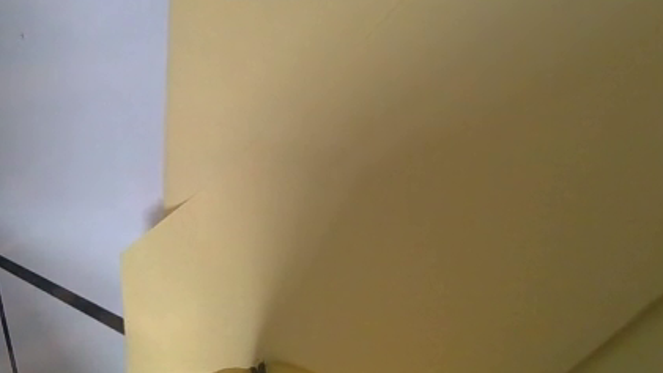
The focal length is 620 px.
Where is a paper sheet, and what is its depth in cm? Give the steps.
Location: (540, 121)
Endpoints: (373, 21), (635, 315)
Size in pixels = sqrt((635 - 373)^2 + (315 - 21)^2) = 394 px
Actual size: about 3.7 cm
Depth = focal length * actual size / size in pixels = 620 * 3.7 / 394 = 5.8 cm
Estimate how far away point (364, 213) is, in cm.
7.3
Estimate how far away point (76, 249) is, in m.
0.13
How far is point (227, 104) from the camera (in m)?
0.09
